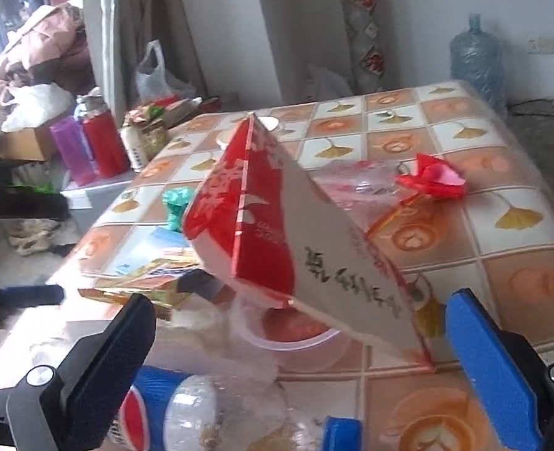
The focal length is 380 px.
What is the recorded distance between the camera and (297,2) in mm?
1548

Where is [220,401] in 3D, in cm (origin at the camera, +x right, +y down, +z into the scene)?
(-3.1, 9.5, 18.6)

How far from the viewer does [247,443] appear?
17.8cm

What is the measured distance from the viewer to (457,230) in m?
0.327

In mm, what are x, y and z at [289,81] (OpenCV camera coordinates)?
(46, -550, 1384)

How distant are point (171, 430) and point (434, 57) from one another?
1876 mm

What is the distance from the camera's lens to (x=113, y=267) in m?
0.411

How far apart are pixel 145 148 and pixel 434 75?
1.465m

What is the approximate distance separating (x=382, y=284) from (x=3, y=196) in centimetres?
23.6

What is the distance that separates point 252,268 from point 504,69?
1961 mm

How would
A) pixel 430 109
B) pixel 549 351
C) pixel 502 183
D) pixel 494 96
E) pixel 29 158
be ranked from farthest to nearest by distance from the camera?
1. pixel 494 96
2. pixel 29 158
3. pixel 430 109
4. pixel 502 183
5. pixel 549 351

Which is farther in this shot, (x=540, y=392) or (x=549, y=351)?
(x=549, y=351)

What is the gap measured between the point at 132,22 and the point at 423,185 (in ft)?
3.651

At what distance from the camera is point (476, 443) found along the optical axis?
0.174m

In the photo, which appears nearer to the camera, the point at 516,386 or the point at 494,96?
the point at 516,386

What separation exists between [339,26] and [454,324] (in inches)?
70.67

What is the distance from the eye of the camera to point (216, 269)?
0.872 ft

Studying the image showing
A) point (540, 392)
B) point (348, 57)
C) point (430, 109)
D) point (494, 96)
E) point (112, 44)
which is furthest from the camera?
point (348, 57)

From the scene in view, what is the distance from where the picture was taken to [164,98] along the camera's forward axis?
105.7cm

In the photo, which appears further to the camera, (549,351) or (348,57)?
(348,57)

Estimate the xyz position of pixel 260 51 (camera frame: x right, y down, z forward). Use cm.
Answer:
(-6.3, -60.0, 121.7)

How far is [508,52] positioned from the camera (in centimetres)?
147.5

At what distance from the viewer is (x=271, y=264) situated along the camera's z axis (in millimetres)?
155
